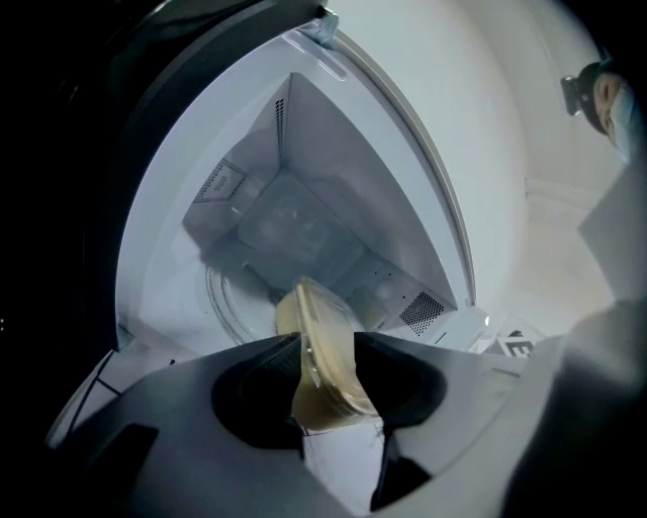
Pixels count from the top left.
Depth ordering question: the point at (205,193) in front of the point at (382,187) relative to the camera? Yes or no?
no
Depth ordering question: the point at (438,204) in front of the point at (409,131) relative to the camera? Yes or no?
no
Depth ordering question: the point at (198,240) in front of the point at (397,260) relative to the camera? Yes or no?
yes
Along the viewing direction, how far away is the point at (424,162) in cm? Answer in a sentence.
In camera coordinates, the point at (424,162) has a depth of 7.5 centimeters.
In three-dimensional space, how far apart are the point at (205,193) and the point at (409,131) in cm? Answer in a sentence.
The segment joining the point at (205,193) and the point at (409,131) has a length of 19.0 centimeters.
